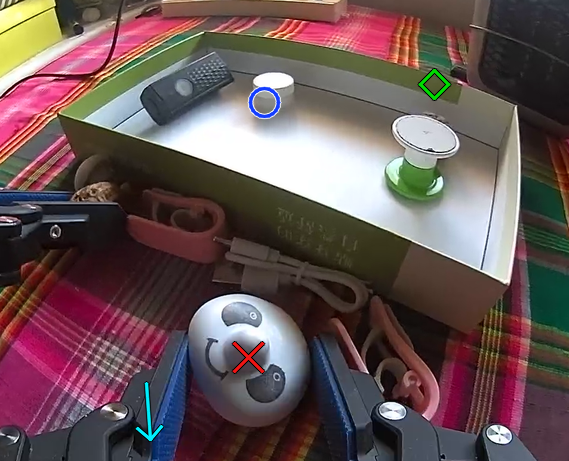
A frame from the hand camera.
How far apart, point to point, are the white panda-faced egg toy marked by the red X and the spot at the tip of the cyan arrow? The vector from the white panda-faced egg toy marked by the red X to the spot at the tip of the cyan arrow has a length of 1.5 inches.
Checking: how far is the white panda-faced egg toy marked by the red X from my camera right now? From the lens, the white panda-faced egg toy marked by the red X is about 3.9 inches away.
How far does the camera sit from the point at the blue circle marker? The distance from the camera to the point at the blue circle marker is 8.9 inches.
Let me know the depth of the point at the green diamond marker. The estimated depth of the point at the green diamond marker from the camera is 8.2 inches.
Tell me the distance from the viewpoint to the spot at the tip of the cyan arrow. Along the camera's viewing axis, the spot at the tip of the cyan arrow is 2.6 inches out.
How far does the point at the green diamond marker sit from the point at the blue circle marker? The actual distance between the point at the blue circle marker and the point at the green diamond marker is close to 4.3 inches.
